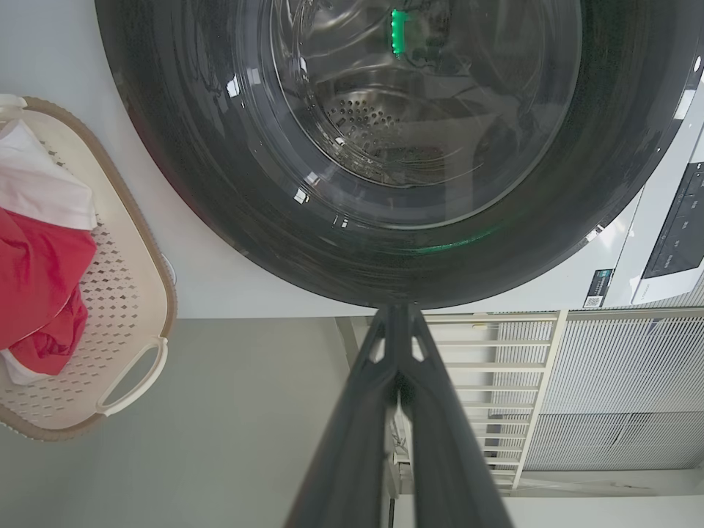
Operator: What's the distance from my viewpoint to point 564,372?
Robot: Its depth is about 1.757 m.
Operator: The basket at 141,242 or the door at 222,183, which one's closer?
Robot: The door is nearer.
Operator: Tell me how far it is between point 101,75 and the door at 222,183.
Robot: I'd say 0.152 m.
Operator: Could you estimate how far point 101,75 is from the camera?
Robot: I'd say 0.356 m.
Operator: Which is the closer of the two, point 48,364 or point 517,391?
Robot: Point 48,364 is the nearer one.
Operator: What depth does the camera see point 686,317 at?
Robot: Around 1.430 m.
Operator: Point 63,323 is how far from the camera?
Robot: Its depth is about 0.440 m.
